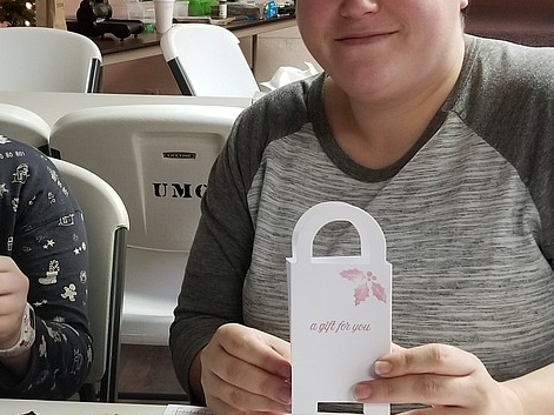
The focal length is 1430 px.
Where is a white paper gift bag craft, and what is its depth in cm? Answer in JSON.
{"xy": [338, 309], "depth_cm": 113.9}
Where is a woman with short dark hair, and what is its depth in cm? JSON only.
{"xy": [456, 202], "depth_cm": 130.1}
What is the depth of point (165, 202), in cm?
203.2
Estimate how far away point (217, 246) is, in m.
1.41
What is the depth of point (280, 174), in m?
1.38
